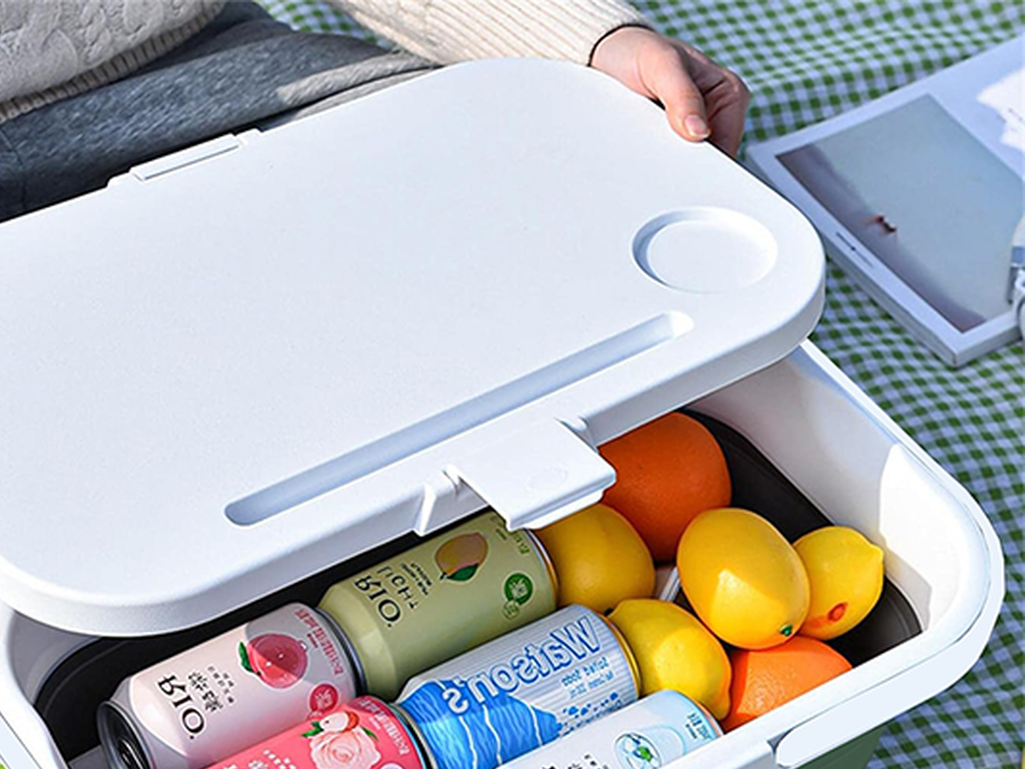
Report the longest visible dimension of the white soda can at (222, 698). Use centimeters. 11.6
What's the depth to the plastic latch clasp at (537, 473), in centimeters? 101.2
the green soda can at (441, 600), width
Use centimeters. 5.4
